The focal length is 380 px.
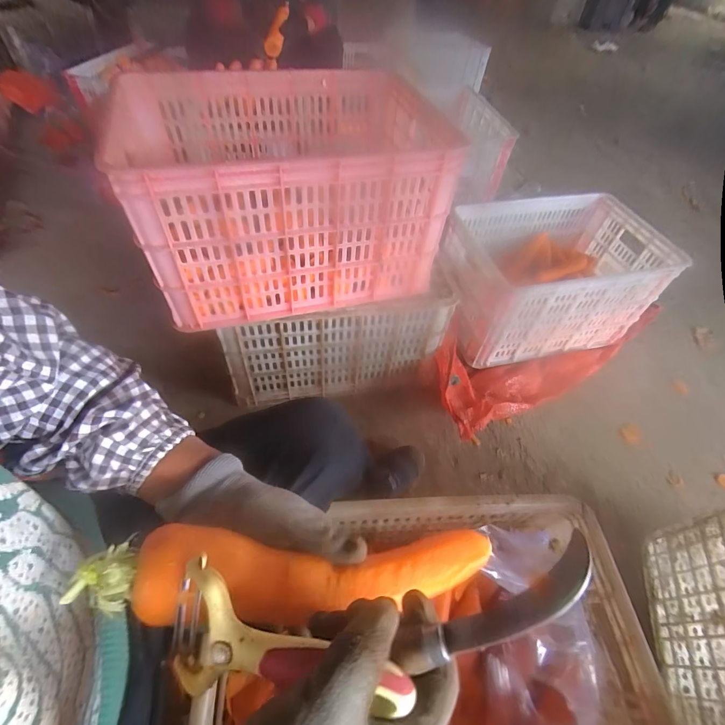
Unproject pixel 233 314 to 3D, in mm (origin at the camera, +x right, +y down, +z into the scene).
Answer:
(-219, -81, 636)

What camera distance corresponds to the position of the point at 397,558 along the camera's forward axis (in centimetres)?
27.4

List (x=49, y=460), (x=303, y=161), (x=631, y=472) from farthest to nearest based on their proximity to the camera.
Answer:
(x=631, y=472) → (x=303, y=161) → (x=49, y=460)

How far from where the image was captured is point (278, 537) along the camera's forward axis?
0.268m

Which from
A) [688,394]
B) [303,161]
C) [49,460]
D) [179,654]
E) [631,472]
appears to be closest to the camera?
[179,654]

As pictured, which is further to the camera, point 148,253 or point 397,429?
point 397,429

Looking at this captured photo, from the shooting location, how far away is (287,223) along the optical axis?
53.9cm

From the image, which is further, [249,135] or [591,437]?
[591,437]

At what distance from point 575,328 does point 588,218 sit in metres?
0.353

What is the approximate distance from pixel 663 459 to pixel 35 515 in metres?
1.088

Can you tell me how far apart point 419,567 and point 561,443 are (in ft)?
2.373

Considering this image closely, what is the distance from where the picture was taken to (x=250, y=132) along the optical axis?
70.2cm

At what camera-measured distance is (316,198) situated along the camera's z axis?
1.710ft

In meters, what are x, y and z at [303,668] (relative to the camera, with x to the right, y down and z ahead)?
(-0.030, 0.152, 0.187)

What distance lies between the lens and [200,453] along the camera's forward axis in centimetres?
28.9

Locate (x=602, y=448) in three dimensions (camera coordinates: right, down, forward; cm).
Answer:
(54.5, 19.5, 85.6)

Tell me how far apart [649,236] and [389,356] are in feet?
2.373

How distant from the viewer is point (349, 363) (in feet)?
2.681

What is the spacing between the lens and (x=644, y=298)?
0.905 meters

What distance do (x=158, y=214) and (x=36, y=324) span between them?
272 mm

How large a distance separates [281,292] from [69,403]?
1.320ft

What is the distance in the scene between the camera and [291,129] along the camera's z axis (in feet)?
2.394
